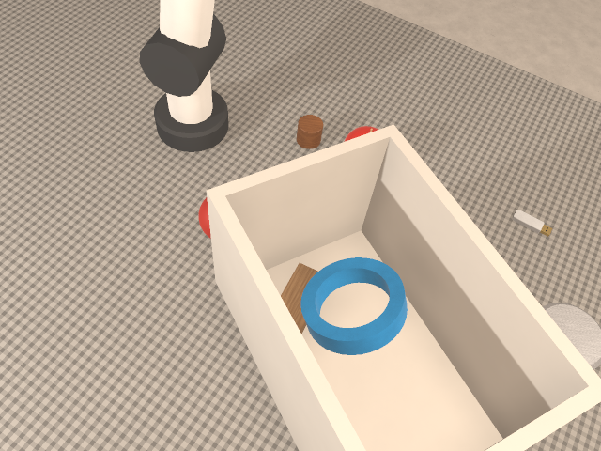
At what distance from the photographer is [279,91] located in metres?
0.806

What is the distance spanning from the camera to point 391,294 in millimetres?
543

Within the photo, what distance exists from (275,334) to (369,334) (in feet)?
0.379

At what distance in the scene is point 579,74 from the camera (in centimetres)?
234.6

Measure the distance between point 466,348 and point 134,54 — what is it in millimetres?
627

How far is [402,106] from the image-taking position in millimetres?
809

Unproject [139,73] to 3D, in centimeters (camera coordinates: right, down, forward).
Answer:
(-23.5, -22.2, 80.4)

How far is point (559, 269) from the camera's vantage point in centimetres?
67.2

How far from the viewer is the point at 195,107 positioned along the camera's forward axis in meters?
0.688

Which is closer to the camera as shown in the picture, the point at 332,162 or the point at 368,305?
the point at 332,162

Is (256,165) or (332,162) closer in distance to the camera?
(332,162)

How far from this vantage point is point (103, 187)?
68.6 centimetres

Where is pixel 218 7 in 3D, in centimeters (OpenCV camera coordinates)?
(-13.5, -36.0, 90.6)

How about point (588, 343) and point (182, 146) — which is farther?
point (182, 146)

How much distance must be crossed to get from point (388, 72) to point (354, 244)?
12.81 inches

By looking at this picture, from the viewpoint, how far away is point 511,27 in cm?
249.4

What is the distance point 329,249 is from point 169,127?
25.8 centimetres

